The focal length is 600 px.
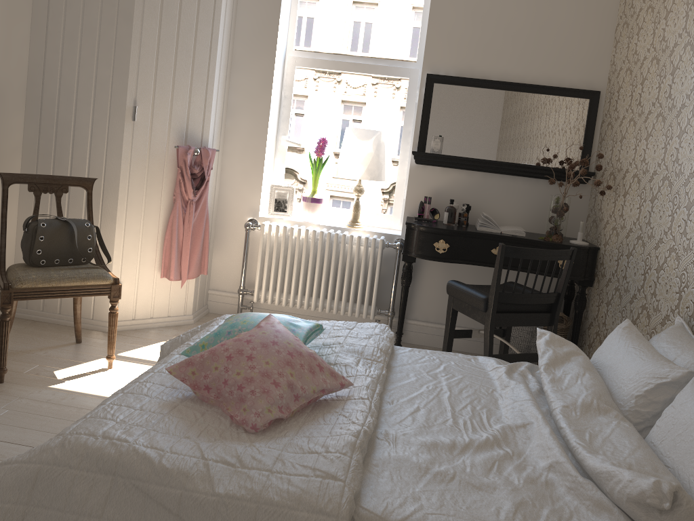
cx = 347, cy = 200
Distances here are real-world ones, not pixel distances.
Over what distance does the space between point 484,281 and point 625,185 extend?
110cm

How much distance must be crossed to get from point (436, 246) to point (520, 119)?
1.00m

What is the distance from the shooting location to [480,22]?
3.71 m

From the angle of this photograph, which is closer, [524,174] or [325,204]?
[524,174]

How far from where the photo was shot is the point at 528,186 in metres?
3.75

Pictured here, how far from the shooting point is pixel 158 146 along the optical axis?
11.5 feet

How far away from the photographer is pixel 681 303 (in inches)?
90.9

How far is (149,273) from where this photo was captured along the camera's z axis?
3.57m

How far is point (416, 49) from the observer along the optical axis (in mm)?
4053

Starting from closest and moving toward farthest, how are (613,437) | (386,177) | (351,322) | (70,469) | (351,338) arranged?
(70,469) → (613,437) → (351,338) → (351,322) → (386,177)

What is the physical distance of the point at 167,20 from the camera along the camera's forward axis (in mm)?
3430

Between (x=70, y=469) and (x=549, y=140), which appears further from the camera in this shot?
(x=549, y=140)

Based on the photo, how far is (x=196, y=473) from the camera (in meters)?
1.25

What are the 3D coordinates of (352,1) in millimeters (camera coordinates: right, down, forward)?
(35, -1359, 4085)

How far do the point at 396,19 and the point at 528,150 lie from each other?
1.26 metres

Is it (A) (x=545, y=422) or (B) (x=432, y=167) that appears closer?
(A) (x=545, y=422)

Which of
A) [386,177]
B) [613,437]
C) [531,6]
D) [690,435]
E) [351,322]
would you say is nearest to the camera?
[690,435]

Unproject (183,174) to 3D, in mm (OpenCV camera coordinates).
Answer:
(-974, -156, 3557)

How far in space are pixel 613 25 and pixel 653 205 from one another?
144 cm

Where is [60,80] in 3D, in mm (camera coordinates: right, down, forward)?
(-1628, -681, 3399)

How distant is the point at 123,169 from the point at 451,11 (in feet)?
7.21

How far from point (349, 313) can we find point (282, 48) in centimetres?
181

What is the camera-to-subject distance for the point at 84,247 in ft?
9.68
